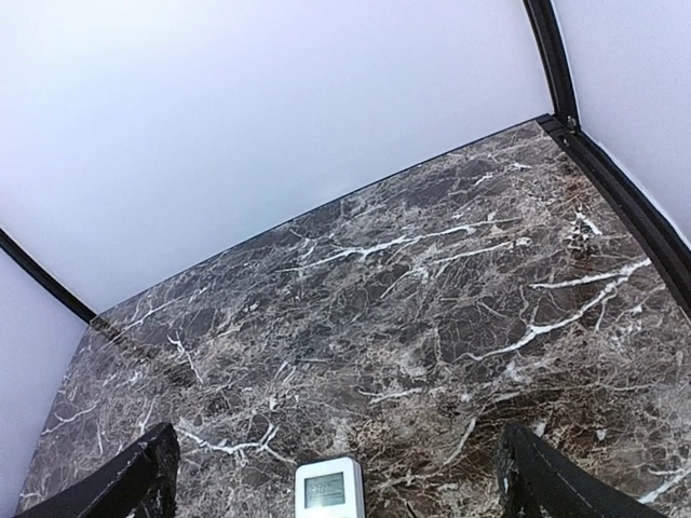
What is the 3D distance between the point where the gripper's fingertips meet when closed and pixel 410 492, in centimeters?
19.5

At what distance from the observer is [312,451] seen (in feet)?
0.991

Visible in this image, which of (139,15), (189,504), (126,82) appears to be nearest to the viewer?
(189,504)

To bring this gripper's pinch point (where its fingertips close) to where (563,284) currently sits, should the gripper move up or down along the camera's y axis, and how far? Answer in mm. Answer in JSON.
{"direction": "up", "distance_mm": 31}

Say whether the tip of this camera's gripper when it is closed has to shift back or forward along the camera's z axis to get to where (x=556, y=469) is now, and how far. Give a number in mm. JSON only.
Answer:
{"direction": "back", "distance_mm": 31}

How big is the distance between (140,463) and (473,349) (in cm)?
27.7

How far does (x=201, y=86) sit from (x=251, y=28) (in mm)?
118

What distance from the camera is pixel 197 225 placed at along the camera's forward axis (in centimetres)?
66.2

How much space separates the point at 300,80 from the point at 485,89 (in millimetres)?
268

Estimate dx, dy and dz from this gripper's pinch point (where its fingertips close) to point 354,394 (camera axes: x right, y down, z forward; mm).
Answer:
(17, 71, 230)

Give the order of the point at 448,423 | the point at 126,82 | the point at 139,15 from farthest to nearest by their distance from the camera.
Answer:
the point at 126,82 → the point at 139,15 → the point at 448,423

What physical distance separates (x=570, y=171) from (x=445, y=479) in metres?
0.352

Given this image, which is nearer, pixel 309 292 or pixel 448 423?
pixel 448 423

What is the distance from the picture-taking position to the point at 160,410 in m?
0.447

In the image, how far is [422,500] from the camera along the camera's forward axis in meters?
0.226

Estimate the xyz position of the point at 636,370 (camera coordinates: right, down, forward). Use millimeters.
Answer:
(220, 81, 200)

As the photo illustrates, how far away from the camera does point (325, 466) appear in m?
0.270

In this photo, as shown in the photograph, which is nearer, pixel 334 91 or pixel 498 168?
pixel 498 168

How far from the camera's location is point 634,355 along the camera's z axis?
0.208 m

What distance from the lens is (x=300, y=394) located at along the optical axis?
0.355m

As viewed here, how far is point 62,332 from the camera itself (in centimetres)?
80.7

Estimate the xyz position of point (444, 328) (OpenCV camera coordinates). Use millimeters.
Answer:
(99, 62, 323)

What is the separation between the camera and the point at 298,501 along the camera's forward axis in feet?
0.842

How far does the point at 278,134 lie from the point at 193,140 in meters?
0.142

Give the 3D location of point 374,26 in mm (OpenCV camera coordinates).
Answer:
(51, -311, 425)

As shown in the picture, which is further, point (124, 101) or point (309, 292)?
point (124, 101)

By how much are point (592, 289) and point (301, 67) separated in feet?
1.463
